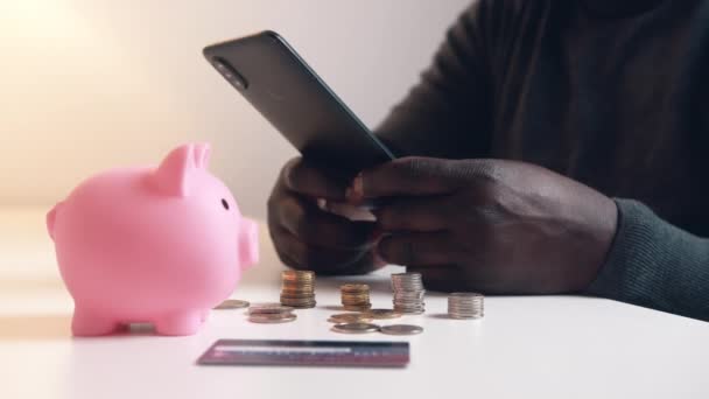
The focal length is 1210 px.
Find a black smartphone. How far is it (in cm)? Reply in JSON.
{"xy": [296, 103], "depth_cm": 68.6}
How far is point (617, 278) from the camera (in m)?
0.686
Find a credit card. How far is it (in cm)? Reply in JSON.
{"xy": [307, 354], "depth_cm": 50.0}
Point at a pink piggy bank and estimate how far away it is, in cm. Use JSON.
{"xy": [152, 245], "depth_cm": 52.1}
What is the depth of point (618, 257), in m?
0.688
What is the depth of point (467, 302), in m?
0.595
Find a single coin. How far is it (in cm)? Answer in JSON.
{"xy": [355, 328], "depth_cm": 55.5}
